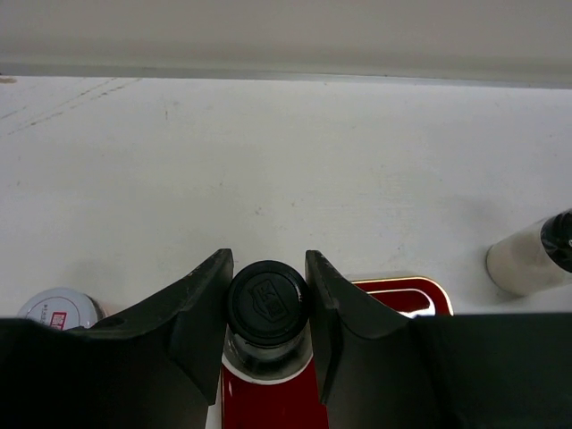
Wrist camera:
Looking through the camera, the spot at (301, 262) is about 15.6 inches away.
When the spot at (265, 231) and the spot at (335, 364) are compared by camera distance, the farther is the spot at (265, 231).
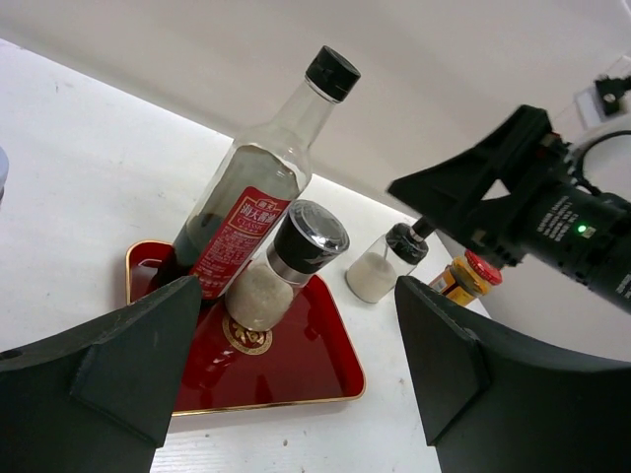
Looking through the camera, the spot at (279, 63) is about 24.1 inches away.
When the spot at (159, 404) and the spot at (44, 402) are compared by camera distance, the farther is the spot at (159, 404).
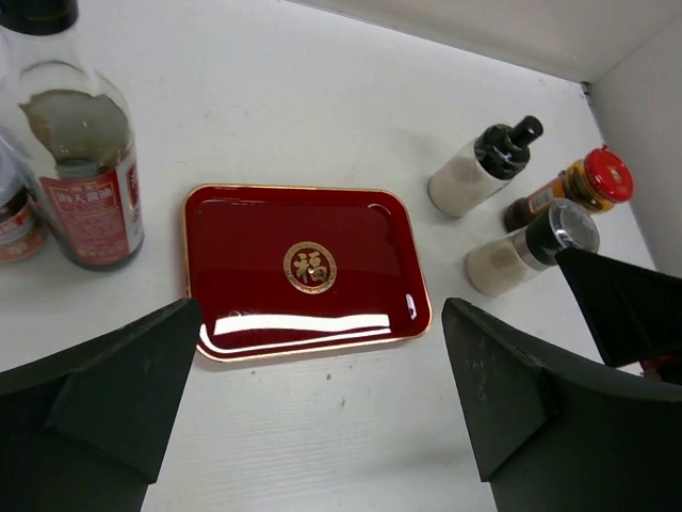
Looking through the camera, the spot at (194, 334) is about 5.7 inches away.
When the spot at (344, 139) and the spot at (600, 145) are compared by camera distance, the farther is the spot at (600, 145).
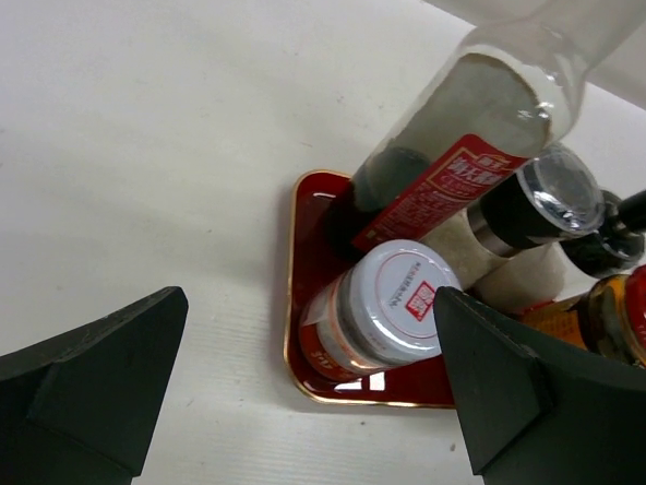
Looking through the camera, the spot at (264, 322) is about 11.0 inches away.
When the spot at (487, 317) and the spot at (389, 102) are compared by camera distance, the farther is the spot at (389, 102).
